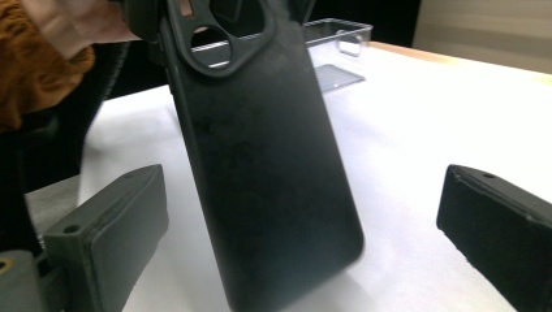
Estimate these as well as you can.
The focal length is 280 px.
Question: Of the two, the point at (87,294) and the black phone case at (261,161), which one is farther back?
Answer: The black phone case at (261,161)

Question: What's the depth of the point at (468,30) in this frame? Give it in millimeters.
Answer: 1322 mm

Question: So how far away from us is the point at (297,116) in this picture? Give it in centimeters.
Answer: 13.4 cm

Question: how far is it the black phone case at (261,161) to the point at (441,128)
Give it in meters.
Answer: 0.237 m

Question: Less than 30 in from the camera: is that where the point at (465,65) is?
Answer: Yes

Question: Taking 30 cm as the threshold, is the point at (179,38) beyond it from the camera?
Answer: No

